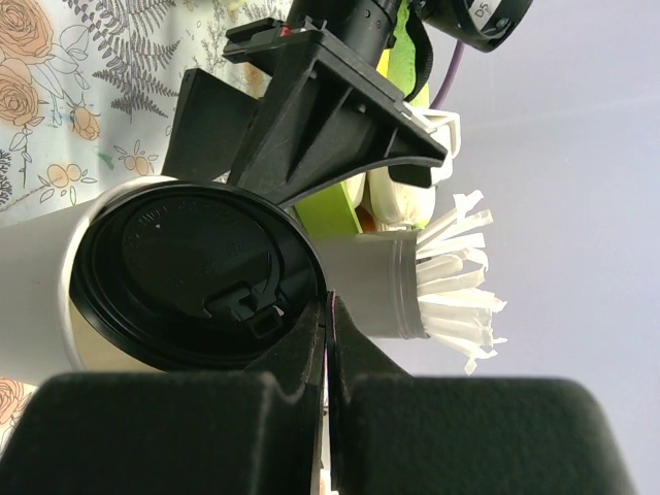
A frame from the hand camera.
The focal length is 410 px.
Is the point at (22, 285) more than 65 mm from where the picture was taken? yes
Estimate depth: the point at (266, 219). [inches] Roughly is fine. It's roughly 6 in from the lens.
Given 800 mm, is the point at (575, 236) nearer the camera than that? yes
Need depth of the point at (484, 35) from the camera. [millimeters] Close to 232 mm.
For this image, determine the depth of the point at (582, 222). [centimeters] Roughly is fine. The camera is 63 cm from the point at (582, 222).
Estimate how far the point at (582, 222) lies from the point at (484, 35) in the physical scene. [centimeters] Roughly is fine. Best guess: 50 cm.
